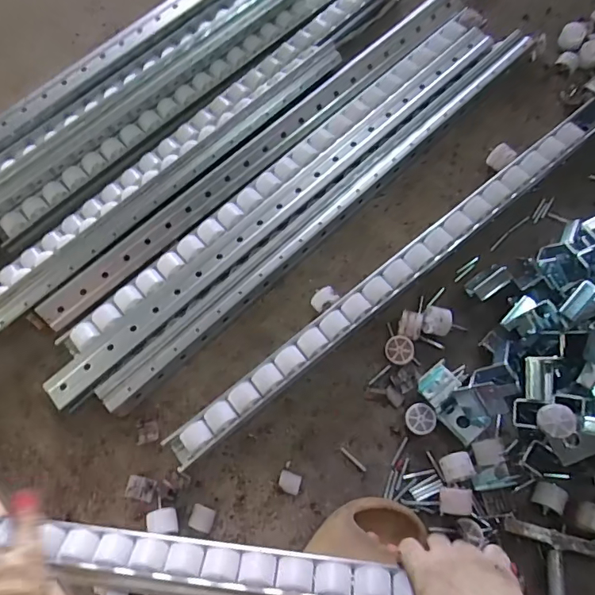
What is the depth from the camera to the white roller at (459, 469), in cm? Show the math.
Opposite edges: (441, 472), (472, 461)
Real span across the line of sight ≈ 3.7 cm
Apparent span = √((472 - 441)² + (472 - 461)²) = 33 px
Focal length ≈ 490 px
Distance = focal length × real span / apparent span = 490 × 3.7 / 33 = 54.9 cm
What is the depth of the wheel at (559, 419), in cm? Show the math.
Opposite edges: (536, 421), (578, 421)
Real span across the line of sight ≈ 4.5 cm
Apparent span = 578 - 536 = 42 px
Distance = focal length × real span / apparent span = 490 × 4.5 / 42 = 52.5 cm
